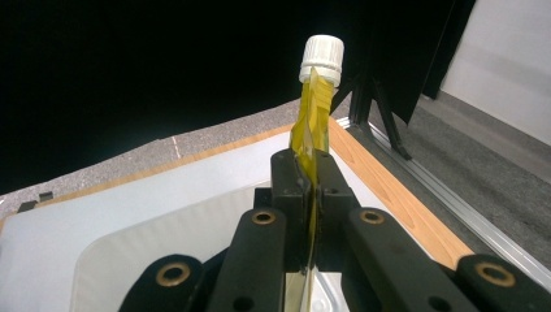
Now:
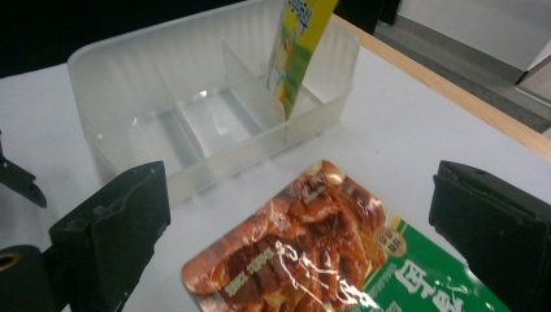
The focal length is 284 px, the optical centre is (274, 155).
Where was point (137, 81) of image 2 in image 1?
[143, 254]
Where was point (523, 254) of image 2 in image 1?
on the gripper
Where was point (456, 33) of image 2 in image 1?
[506, 116]
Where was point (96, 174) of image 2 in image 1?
out of view
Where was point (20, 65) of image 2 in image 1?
[82, 132]
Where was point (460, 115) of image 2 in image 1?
out of view
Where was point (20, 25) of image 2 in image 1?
[88, 101]
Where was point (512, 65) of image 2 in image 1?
out of view
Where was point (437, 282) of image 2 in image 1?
out of view
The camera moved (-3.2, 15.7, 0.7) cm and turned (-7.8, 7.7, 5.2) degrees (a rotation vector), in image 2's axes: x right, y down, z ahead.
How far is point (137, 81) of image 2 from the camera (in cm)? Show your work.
Same point in image 1: (143, 254)
Lens distortion: small
With the camera's turn undone = (143, 254) rotated by (7.8, -7.7, -5.2) degrees = (109, 231)
Disparity in y = 231 - 81 = 150 px
Pixels from centre = 231 - 155 = 76 px
Depth = (focal length * move down - pixels from centre * move ahead) / disparity = (284 * 15.7 - 76 * 0.7) / 150 = (4458.8 - 53.2) / 150 = 4405.6 / 150 = 29.4 cm
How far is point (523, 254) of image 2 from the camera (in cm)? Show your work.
Same point in image 1: it moves with the camera, so can't triangulate
Estimated depth ~ 6.0 cm
